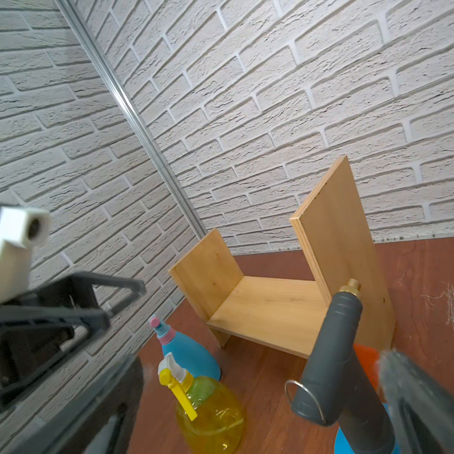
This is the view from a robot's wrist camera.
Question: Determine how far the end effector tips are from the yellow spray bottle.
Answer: roughly 15.0 inches

